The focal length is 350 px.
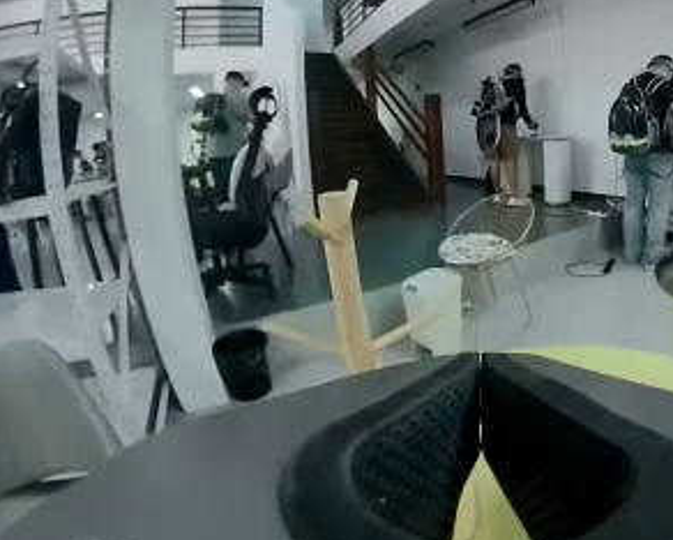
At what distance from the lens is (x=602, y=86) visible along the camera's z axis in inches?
93.91

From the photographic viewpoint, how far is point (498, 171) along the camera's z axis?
3485 millimetres

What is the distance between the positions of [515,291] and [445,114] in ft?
12.734

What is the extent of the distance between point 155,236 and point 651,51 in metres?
3.810

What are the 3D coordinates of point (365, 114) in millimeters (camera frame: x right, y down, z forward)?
(333, -2338, 5034)

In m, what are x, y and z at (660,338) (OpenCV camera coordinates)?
(1.627, 0.479, 1.345)

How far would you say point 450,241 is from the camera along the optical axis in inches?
75.15

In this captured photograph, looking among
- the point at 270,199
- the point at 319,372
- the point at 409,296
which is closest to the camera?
the point at 409,296

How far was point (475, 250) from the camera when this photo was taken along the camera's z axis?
176.0cm

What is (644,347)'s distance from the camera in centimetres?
134.7

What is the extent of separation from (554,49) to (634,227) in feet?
7.566

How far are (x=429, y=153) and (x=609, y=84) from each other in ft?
6.963

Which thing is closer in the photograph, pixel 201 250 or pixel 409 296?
pixel 409 296

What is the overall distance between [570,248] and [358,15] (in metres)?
5.632

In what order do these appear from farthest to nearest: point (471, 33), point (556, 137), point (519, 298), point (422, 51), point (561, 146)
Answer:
point (422, 51), point (471, 33), point (556, 137), point (561, 146), point (519, 298)

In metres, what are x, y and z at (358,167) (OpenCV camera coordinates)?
(0.230, -1.258, 4.285)

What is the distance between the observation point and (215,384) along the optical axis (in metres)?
1.713

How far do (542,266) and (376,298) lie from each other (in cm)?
131.8

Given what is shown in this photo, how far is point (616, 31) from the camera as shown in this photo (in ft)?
6.574

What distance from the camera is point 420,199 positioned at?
12.938 ft

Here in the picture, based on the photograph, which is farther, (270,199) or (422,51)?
(422,51)

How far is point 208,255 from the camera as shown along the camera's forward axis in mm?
2096

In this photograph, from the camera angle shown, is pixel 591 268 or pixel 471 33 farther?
pixel 471 33
